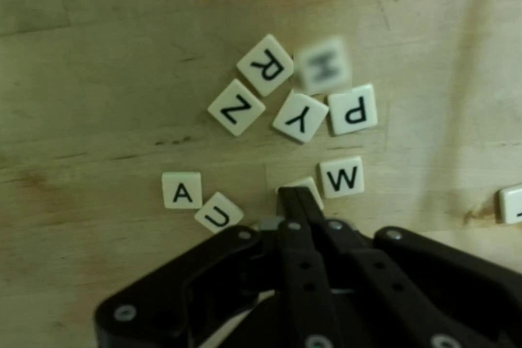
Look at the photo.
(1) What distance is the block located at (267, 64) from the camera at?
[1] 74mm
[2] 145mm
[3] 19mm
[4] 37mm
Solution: [2] 145mm
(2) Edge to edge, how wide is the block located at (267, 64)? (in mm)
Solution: 19mm
